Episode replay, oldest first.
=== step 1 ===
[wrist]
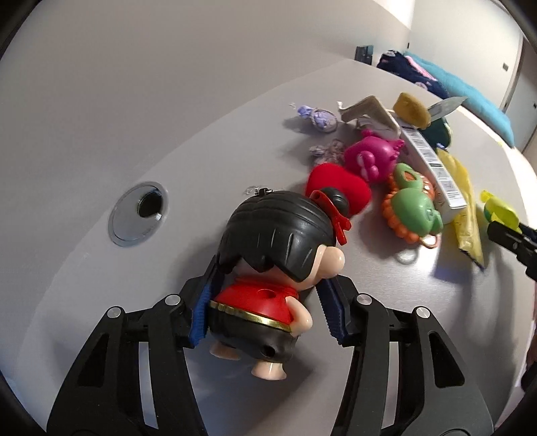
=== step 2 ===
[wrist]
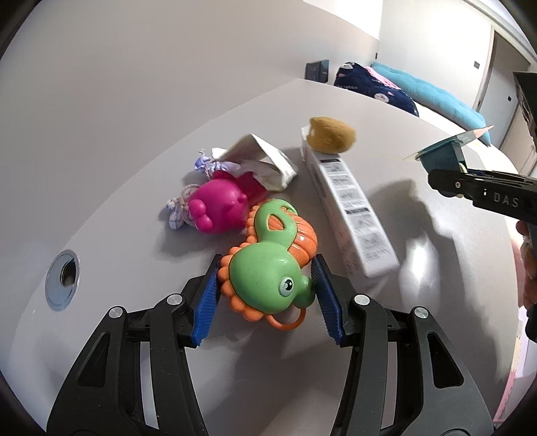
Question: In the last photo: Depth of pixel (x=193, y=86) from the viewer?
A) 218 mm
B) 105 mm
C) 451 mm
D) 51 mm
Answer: A

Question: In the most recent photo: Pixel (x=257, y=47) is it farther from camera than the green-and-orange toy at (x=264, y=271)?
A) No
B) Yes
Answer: B

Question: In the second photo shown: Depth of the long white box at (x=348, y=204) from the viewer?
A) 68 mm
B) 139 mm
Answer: B

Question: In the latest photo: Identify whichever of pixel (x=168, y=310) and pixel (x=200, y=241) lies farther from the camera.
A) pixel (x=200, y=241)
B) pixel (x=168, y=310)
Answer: A

